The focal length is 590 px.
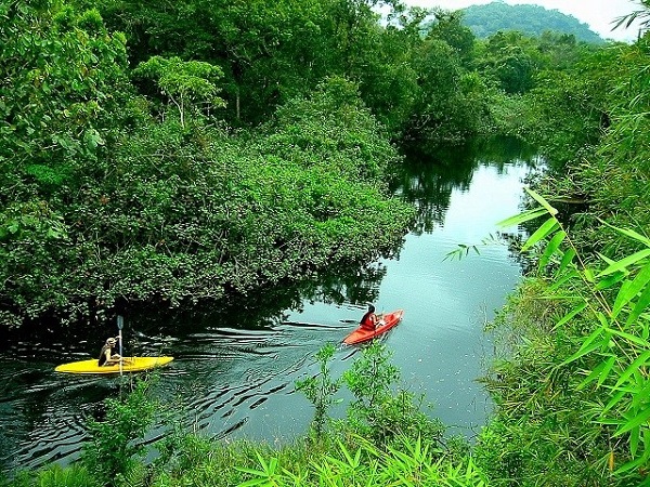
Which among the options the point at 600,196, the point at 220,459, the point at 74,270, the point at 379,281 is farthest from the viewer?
the point at 379,281

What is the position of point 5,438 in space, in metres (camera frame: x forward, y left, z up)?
(7.88, 4.29, -2.63)

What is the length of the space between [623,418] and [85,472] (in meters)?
5.47

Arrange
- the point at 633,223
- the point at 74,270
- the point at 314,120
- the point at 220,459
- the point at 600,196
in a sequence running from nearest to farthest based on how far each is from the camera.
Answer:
the point at 633,223
the point at 600,196
the point at 220,459
the point at 74,270
the point at 314,120

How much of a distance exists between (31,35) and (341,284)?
10.9m

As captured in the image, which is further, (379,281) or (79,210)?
(379,281)

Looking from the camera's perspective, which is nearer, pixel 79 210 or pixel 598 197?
pixel 598 197

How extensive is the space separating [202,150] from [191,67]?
16.7 ft

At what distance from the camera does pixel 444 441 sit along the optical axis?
6969 mm

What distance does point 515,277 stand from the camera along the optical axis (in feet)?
50.1

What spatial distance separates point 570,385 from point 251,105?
22114 mm

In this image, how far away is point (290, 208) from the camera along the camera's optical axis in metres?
15.0

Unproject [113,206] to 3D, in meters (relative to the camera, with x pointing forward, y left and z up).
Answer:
(11.95, 4.33, 0.76)

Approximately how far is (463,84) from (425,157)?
928 cm

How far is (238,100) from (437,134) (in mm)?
19373

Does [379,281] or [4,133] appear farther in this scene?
[379,281]

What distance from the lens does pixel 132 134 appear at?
12.9m

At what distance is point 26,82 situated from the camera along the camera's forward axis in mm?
4508

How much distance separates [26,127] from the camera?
4574 millimetres

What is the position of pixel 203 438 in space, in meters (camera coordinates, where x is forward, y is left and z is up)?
(7.51, 1.56, -2.51)

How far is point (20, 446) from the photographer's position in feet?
25.4

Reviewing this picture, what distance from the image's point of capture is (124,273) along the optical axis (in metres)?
11.7

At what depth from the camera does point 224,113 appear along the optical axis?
23203 mm
